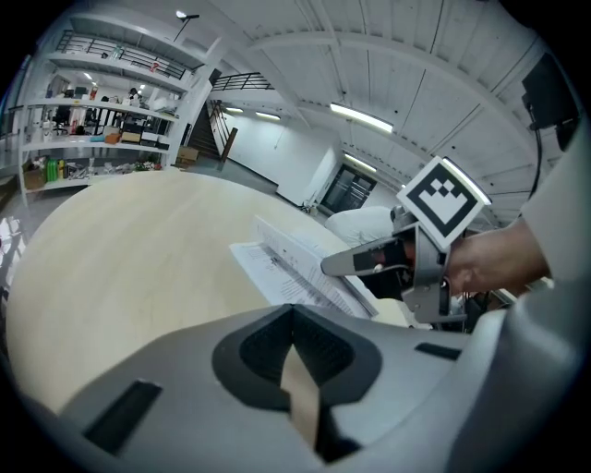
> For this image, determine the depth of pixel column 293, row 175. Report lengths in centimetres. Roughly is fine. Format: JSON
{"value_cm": 468}
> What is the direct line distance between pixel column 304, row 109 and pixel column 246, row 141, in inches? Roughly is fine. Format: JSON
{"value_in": 133}
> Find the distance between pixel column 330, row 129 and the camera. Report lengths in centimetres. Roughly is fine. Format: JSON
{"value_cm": 380}
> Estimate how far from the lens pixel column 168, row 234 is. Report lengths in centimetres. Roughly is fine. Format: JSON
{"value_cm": 20}
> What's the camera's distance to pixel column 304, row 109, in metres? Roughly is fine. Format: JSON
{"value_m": 2.89}
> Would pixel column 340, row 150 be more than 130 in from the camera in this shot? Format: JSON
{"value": true}
